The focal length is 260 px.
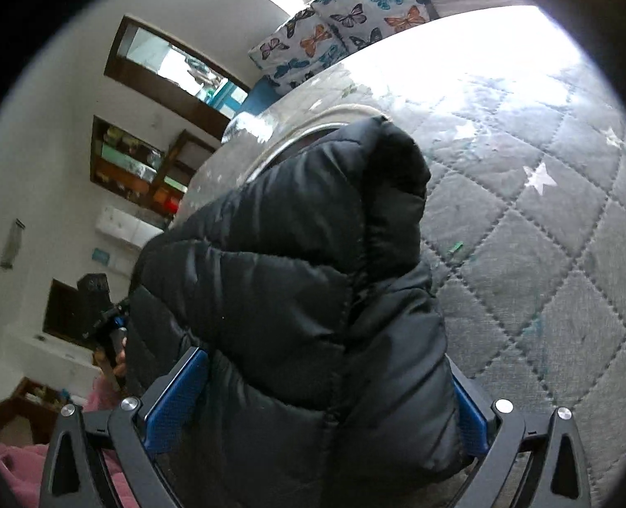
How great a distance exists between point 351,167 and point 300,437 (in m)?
0.092

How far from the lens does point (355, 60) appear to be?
1.090 feet

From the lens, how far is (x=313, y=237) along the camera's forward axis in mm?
85

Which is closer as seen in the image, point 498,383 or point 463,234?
point 498,383

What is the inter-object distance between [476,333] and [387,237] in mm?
52

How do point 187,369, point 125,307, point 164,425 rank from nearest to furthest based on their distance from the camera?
point 164,425, point 187,369, point 125,307

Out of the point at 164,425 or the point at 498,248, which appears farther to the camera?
the point at 498,248

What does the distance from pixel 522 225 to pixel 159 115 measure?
3.653 metres

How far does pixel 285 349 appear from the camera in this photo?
8.0cm

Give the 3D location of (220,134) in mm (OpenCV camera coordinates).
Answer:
(-1208, -1605, 2949)

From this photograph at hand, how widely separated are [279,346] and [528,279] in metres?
0.097

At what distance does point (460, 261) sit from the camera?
96 millimetres

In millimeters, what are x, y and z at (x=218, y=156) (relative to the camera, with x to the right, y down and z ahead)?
(-257, -271, 632)

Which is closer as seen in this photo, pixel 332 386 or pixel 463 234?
pixel 332 386

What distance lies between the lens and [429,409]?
0.057 meters

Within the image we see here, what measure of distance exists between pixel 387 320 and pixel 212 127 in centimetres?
351.1

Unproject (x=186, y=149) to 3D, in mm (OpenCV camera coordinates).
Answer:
(-1781, -1517, 3079)

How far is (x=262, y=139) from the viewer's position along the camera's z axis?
1.423ft

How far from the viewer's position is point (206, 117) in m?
2.744

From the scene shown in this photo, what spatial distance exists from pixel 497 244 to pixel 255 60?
7.141 ft

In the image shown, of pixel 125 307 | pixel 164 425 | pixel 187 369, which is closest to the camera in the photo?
pixel 164 425

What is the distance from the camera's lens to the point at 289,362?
7.8 centimetres

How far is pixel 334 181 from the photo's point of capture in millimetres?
85
